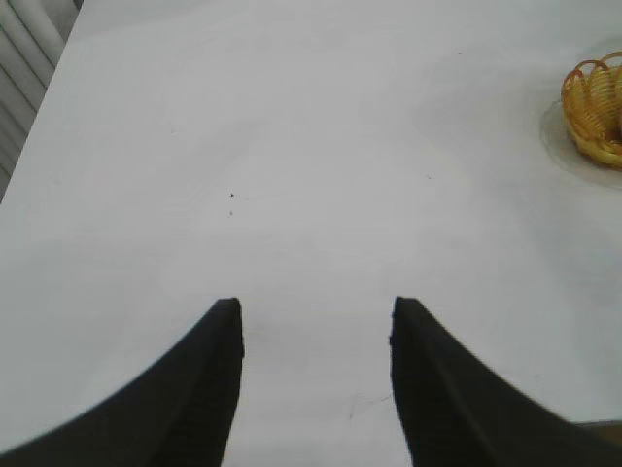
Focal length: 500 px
- What distance is there between the surface at (x=563, y=279) and the surface at (x=414, y=18)? Answer in cm. Digits only.
= 33.9
- Measure the straight-line distance from the surface at (x=147, y=266) to the surface at (x=87, y=142). Answer in cm. Digits only.
= 15.8
- Need depth of the surface at (x=414, y=18) from the camera. Answer in cm. Digits only.
= 56.5
- Work out how far the surface at (x=370, y=205) is from the camera's viewpoint. Answer in cm. Digits only.
= 41.8
- Guess how far the surface at (x=87, y=142) is from the lens. Answer in cm. Digits only.
= 47.3
